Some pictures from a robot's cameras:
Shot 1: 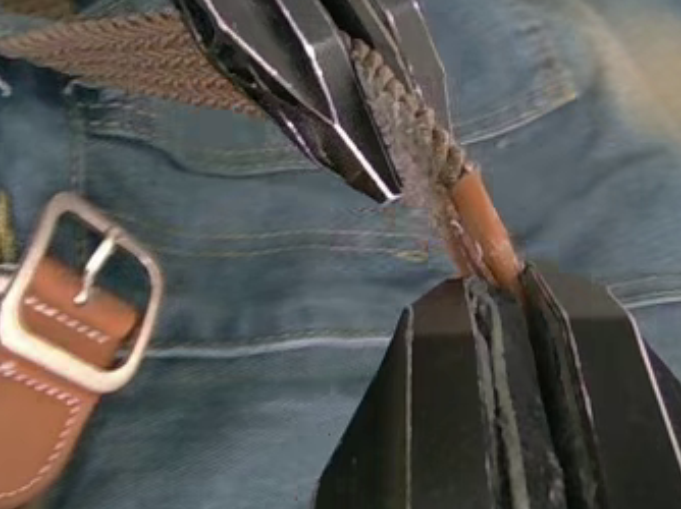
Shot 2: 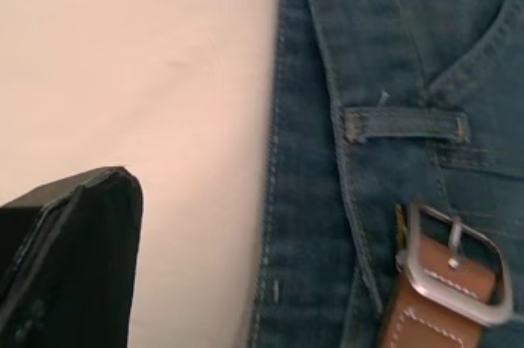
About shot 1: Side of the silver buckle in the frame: left.
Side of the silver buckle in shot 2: right.
